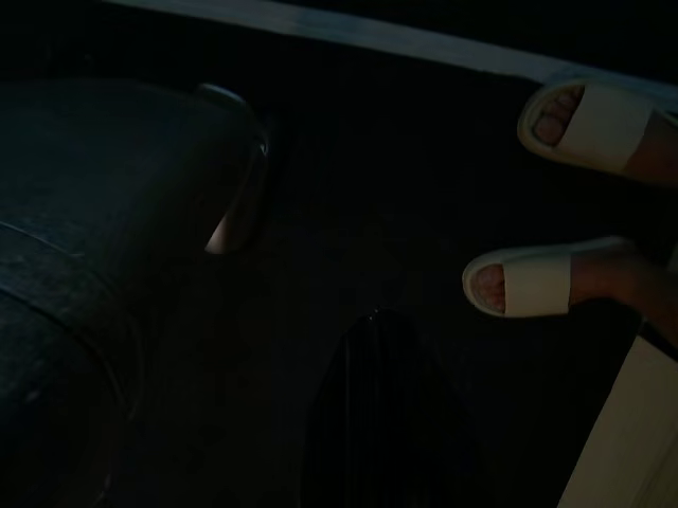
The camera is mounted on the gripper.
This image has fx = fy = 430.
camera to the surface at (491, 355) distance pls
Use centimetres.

63.8 cm, roughly.

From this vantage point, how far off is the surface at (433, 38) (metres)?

0.541 m, roughly.

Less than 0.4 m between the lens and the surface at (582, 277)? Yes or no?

No.

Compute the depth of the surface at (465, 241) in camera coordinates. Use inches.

Approximately 23.7 in.

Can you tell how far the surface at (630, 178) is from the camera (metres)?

It's 0.552 m away.

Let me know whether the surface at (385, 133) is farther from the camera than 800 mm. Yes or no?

No.

